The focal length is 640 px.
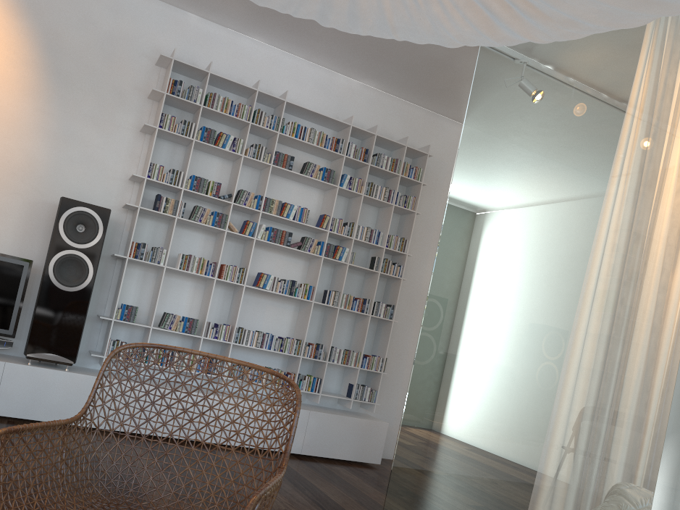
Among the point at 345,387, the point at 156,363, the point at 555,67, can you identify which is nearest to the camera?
the point at 156,363

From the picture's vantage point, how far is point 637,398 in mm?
1603

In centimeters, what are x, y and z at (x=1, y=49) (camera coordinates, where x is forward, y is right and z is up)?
(395, -205, 123)

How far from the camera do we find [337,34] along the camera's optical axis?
169 inches

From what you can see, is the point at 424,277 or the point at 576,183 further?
the point at 424,277

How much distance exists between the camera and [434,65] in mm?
4443

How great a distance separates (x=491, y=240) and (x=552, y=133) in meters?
0.41

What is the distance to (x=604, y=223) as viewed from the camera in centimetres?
186

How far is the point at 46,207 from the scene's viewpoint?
4024mm

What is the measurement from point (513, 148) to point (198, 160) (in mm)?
2652

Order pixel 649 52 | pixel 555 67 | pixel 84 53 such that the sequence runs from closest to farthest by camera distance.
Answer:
pixel 649 52 < pixel 555 67 < pixel 84 53

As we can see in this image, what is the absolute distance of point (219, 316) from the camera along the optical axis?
14.6ft

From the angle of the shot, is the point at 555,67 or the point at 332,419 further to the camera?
the point at 332,419

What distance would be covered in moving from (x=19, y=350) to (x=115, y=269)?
769mm

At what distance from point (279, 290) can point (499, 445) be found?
2640 millimetres

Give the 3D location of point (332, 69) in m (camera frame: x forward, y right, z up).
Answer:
(4.86, -0.06, 1.36)

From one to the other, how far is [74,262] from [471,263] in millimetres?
2511

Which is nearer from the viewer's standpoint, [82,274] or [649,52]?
[649,52]

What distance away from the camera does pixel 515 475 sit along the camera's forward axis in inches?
74.8

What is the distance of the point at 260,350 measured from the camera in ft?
15.0

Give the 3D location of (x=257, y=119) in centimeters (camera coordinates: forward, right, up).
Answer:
(441, -56, 91)

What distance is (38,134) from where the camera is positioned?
402 centimetres

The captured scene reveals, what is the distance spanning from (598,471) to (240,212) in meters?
3.34
